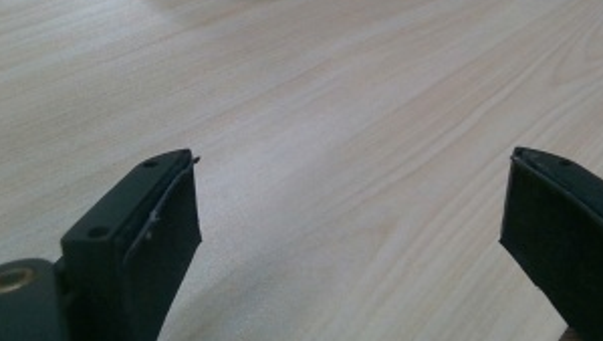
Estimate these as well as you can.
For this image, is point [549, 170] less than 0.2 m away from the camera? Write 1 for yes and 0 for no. 1
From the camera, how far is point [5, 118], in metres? ~0.155 m
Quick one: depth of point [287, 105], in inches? ~7.3 in
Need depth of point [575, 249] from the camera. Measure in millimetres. ~74 mm
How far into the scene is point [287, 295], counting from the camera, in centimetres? ~14.8 cm
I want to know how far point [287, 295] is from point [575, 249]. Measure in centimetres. ~9.4 cm
